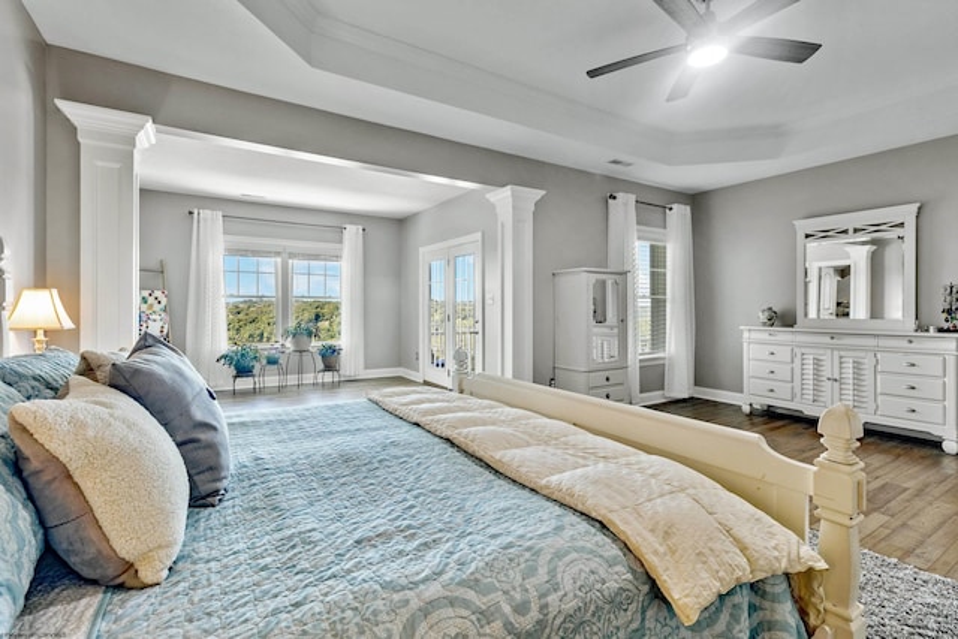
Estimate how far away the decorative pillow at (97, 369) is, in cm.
134.0
